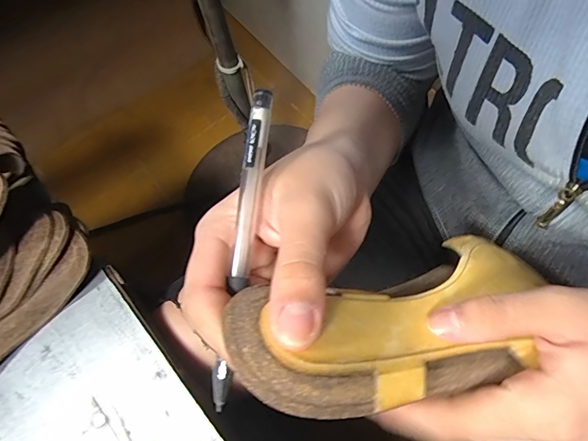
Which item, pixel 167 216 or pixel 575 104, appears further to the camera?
pixel 167 216

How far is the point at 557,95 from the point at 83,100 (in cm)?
131.3

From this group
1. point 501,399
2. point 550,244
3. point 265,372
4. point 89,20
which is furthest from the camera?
point 89,20

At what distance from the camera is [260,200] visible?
0.179 meters

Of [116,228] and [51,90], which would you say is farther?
[51,90]

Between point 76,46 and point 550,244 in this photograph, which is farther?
point 76,46

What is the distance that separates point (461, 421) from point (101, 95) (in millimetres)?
1372

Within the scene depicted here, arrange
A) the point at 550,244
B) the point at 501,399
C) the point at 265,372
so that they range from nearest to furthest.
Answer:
the point at 265,372 → the point at 501,399 → the point at 550,244

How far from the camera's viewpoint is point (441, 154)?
37.7cm

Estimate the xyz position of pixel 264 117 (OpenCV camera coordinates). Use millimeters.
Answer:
(-12, -45, 178)

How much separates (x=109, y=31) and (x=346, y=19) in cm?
104.7

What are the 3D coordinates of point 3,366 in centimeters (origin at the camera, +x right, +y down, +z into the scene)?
(-25.1, 12.7, 36.7)

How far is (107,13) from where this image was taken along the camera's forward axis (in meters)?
1.072

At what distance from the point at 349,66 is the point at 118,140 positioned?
3.102 ft

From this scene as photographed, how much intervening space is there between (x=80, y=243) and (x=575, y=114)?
1.247ft

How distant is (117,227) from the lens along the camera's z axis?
936 mm

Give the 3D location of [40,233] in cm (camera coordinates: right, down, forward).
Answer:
(-21.4, 1.1, 35.7)

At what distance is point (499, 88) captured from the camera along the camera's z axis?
20.6 cm

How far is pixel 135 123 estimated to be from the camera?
1.128 metres

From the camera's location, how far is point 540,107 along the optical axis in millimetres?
191

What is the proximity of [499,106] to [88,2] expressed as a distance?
1088 mm

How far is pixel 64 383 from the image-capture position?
1.174ft

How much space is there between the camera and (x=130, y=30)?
1.192 metres
